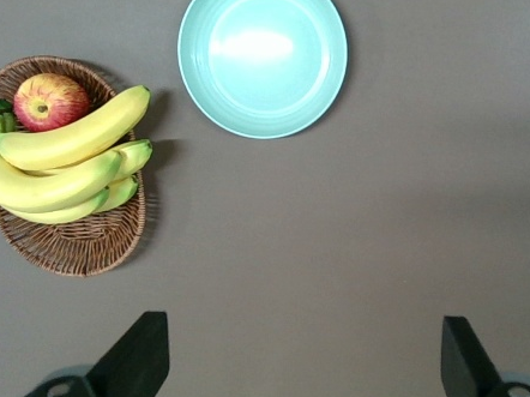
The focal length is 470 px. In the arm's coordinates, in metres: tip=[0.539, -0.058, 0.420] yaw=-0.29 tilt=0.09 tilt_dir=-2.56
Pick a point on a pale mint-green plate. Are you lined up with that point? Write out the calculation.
Pale mint-green plate: at (263, 49)
Where the gripper would land: (346, 162)
Gap right in the picture ~ -0.097 m
Gap up in the picture ~ 0.139 m
Picture right, in the arm's axes = (cos(yaw), sin(yaw)) = (cos(-0.29), sin(-0.29)) = (0.958, -0.286)
Picture up, in the arm's axes = (-sin(yaw), cos(yaw)) = (0.286, 0.958)
Move = gap right * picture right + gap up * picture up = -0.097 * (0.958, -0.286) + 0.139 * (0.286, 0.958) = (-0.053, 0.161) m
Target = tip + move = (0.539, -0.058) + (-0.053, 0.161) = (0.486, 0.103) m
Distance to move = sqrt((-0.053)**2 + 0.161**2) = 0.169 m
Lined up (within 0.02 m)? 0.169 >= 0.02, so no
